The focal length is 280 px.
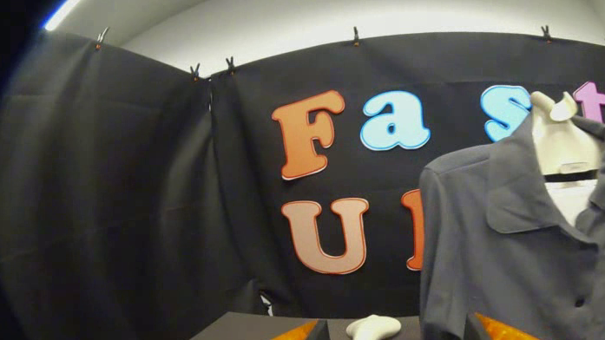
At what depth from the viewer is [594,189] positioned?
22.3 centimetres

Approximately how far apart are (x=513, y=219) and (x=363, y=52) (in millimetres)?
1047

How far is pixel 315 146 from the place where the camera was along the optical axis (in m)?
1.124

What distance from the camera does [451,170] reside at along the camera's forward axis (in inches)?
13.08

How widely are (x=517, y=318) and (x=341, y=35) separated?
4.426 ft

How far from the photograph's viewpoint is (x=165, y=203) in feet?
3.316

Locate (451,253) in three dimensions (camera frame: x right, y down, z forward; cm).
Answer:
(17.5, 11.4, 29.0)

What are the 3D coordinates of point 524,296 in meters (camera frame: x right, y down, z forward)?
(0.259, 0.172, 0.231)

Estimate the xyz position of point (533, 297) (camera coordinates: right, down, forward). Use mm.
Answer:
(271, 174, 225)

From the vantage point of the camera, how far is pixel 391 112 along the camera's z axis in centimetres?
101.9

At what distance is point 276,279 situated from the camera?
1168 millimetres

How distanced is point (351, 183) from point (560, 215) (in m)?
0.835

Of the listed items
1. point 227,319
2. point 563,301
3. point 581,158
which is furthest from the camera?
point 227,319

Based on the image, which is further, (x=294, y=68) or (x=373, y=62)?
(x=294, y=68)

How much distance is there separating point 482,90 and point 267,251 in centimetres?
115.5

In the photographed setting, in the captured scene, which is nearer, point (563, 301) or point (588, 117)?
point (563, 301)

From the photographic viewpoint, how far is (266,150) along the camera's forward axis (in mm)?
1198

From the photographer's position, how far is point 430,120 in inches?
37.89

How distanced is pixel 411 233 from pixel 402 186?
8.02 inches

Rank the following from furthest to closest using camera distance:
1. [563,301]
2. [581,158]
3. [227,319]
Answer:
[227,319]
[581,158]
[563,301]

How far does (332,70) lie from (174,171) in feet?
2.573

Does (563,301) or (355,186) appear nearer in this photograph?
(563,301)

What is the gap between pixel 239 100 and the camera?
4.195ft
